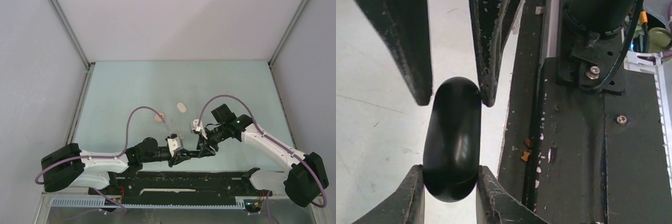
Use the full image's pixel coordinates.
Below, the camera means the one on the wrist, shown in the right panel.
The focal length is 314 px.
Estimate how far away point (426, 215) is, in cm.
24.7
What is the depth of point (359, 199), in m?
0.249
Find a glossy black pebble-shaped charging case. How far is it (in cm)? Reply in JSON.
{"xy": [454, 141], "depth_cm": 12.7}
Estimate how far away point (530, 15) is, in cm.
37.3
